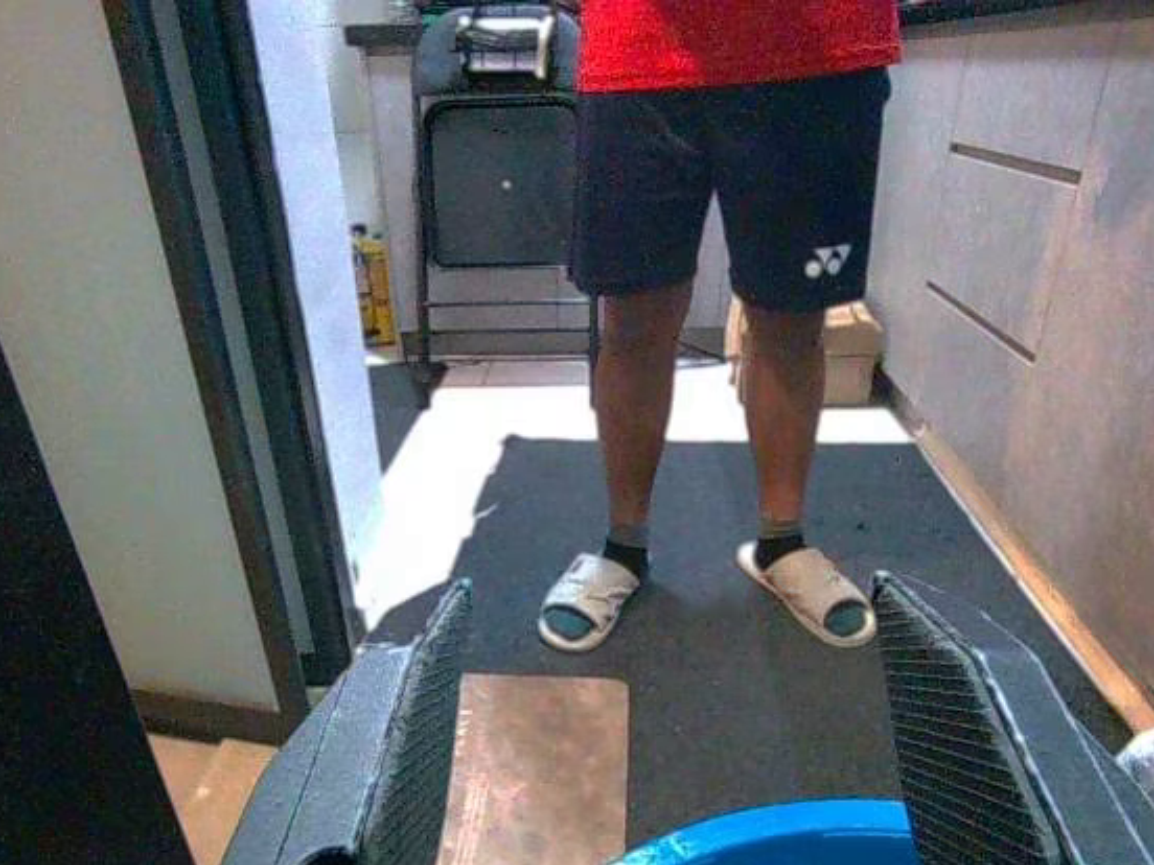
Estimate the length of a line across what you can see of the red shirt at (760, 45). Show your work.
True span ≈ 34.3 cm
Opposite edges: (582, 45), (897, 45)
Apparent span = 897 - 582 = 315 px
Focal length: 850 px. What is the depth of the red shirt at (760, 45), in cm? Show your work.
Depth = focal length × true span / apparent span = 850 × 34.3 / 315 = 92.6 cm
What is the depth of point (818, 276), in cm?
100.8
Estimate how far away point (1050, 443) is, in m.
1.22
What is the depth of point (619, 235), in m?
1.00
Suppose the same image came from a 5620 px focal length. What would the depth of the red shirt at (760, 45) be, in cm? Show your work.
Depth = focal length × true span / apparent span = 5620 × 34.3 / 315 = 612.0 cm
